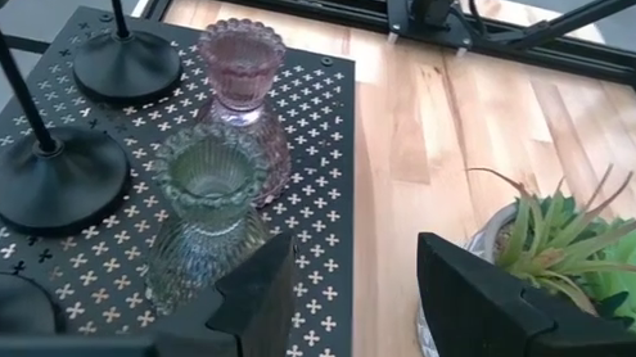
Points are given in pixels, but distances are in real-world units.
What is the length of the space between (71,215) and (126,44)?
12.6 centimetres

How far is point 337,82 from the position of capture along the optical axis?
0.322 meters

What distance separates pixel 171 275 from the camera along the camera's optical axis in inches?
7.23

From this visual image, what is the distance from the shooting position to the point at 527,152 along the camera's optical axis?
526mm

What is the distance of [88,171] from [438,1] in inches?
20.86

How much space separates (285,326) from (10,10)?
216.4 centimetres

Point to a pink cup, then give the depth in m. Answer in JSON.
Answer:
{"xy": [243, 94], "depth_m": 0.192}

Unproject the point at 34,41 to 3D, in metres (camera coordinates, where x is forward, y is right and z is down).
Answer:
(1.627, -1.113, -0.536)

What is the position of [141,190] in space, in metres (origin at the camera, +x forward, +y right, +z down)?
(0.236, -0.100, 0.007)

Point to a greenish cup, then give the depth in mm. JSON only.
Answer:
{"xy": [206, 209], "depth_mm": 141}

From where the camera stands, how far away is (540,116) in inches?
22.60

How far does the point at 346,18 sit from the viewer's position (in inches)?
23.79

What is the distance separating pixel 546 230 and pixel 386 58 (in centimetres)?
39.6

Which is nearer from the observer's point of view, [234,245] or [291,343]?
[234,245]

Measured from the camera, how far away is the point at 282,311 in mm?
87

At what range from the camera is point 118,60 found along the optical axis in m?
0.272

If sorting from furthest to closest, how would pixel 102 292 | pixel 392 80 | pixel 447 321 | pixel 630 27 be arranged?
pixel 630 27, pixel 392 80, pixel 102 292, pixel 447 321

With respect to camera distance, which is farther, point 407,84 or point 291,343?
point 407,84

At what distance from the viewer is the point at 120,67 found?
0.887ft
